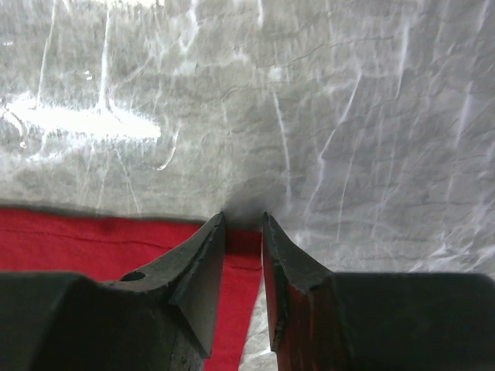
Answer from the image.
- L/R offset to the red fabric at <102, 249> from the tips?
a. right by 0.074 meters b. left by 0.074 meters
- b. left by 0.074 meters
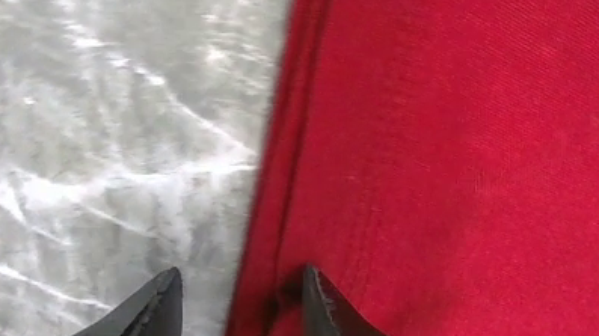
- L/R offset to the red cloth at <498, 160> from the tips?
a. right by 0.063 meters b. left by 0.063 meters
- a. right by 0.063 meters
